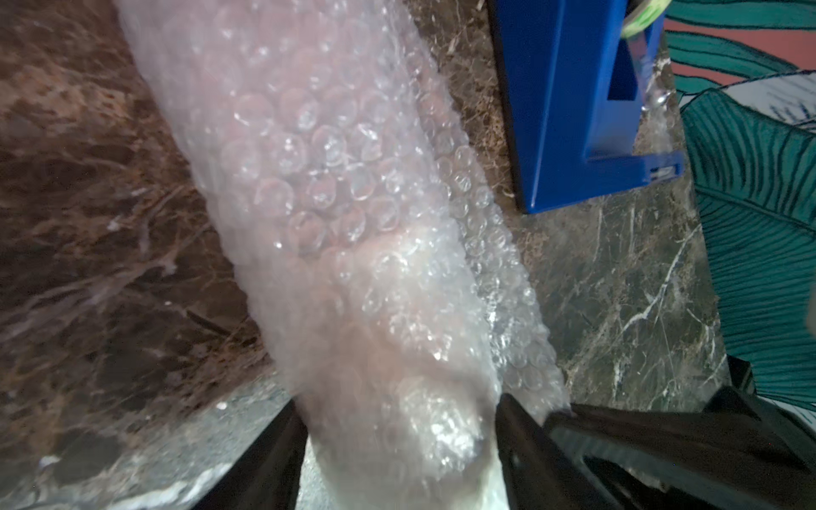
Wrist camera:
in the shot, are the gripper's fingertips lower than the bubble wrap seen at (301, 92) yes
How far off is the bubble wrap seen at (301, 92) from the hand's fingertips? 95 millimetres
